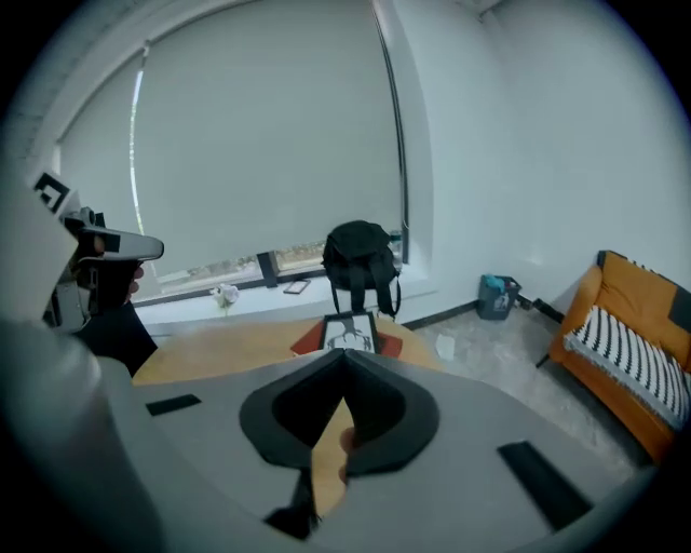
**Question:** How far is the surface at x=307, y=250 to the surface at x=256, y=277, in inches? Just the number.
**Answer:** 15.2

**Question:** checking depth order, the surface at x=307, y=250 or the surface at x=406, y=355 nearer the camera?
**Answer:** surface at x=406, y=355

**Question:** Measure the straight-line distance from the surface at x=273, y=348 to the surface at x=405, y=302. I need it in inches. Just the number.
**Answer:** 28.7

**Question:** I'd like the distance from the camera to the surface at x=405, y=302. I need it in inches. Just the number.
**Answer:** 35.8

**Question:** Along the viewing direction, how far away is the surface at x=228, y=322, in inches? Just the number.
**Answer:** 28.3

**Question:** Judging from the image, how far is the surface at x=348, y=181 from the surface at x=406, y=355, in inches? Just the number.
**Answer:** 33.4

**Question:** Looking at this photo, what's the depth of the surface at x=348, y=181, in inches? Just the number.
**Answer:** 32.3

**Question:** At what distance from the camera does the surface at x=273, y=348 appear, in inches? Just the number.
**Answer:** 17.2

